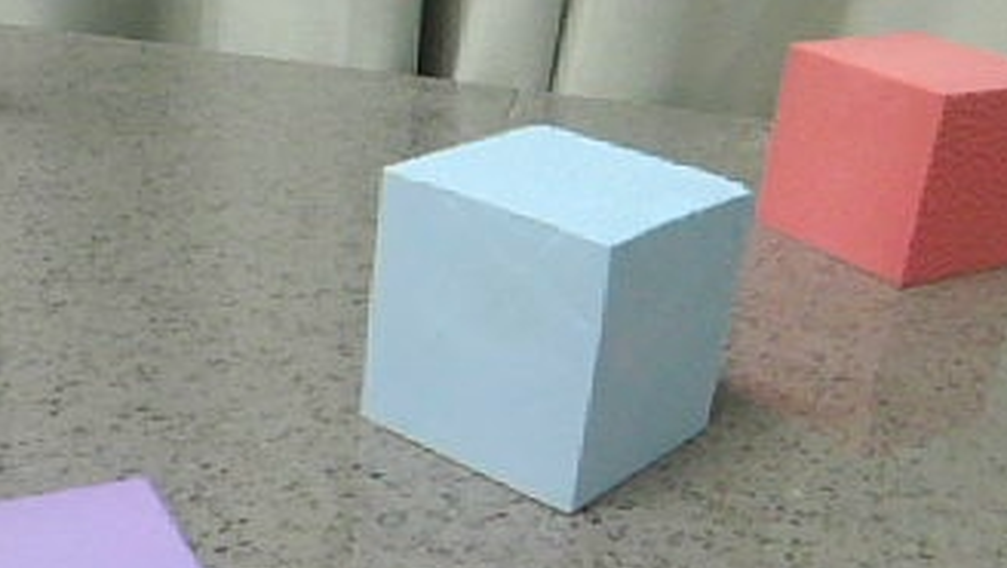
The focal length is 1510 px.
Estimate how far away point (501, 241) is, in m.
0.313
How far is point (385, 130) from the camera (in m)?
0.559
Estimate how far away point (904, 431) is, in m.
0.369
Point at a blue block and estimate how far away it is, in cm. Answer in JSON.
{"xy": [554, 265], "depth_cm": 30.6}
